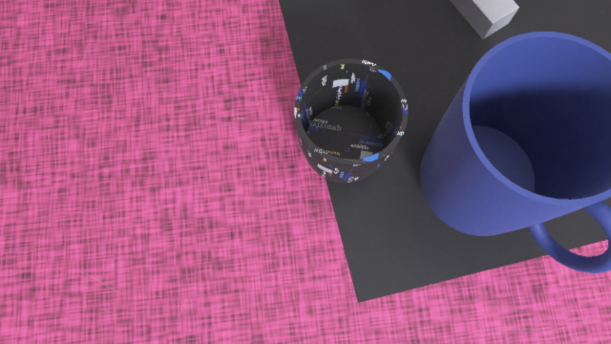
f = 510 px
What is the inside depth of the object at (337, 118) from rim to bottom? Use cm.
6.0
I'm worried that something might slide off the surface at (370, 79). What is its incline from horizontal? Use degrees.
88
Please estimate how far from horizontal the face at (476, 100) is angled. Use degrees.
88
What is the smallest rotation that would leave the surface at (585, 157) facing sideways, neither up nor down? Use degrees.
2
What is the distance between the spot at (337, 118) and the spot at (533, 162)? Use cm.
14.8
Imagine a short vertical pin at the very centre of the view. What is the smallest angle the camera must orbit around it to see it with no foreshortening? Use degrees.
74
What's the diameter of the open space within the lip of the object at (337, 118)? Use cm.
6.6
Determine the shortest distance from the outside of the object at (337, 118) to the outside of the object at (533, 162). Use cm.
2.0
